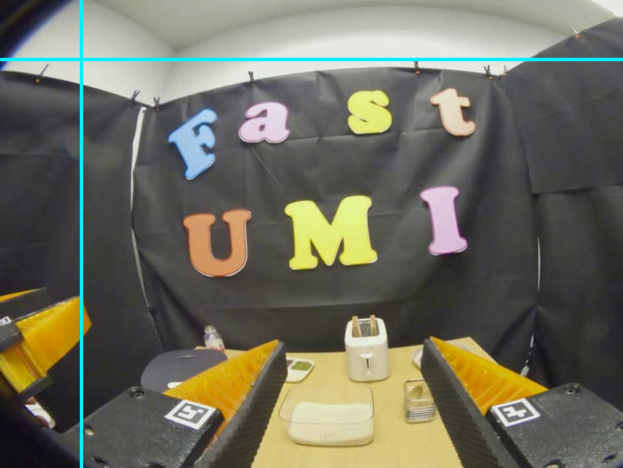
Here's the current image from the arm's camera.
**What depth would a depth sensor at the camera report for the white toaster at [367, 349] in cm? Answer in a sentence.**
Its depth is about 70.0 cm.

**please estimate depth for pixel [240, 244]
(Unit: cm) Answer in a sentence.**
The depth is 115.1 cm.

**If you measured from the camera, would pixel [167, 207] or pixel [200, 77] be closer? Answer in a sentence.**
It looks like pixel [167, 207] is nearer.

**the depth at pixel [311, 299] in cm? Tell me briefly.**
Maybe 109.6 cm.

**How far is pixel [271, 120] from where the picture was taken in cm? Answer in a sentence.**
Pixel [271, 120] sits about 116.1 cm away.

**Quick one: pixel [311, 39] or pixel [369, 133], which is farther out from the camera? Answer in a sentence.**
Pixel [311, 39] lies farther out.

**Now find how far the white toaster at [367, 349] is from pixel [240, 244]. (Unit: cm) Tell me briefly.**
About 71.9 cm, straight-line.

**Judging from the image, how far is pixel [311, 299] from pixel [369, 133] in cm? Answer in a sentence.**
They're about 84.9 cm apart.

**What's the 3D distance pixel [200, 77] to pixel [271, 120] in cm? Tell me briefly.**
Around 91.9 cm, point to point.

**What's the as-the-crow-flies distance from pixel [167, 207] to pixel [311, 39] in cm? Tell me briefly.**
About 151.8 cm, straight-line.

